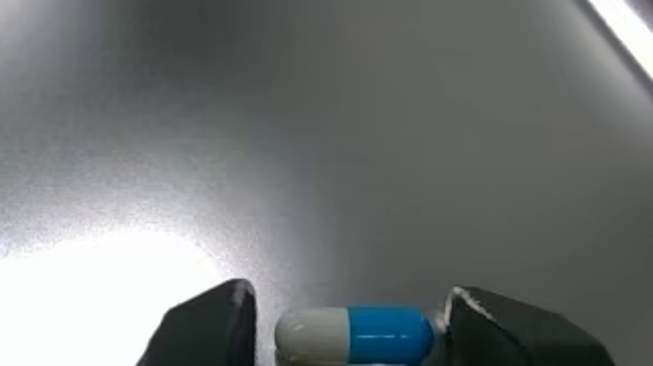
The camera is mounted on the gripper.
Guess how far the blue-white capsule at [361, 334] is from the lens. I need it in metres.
0.100 m

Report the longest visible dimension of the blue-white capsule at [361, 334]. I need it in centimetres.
2.0 cm

